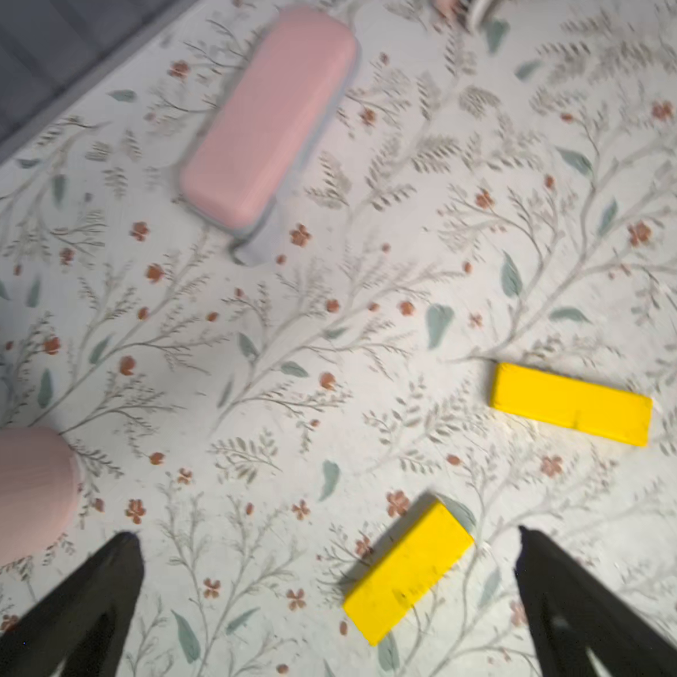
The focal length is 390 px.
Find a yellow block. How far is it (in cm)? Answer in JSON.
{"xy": [409, 570], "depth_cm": 24.2}
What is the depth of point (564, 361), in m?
0.261
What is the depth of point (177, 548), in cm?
28.1
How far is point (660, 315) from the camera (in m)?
0.257
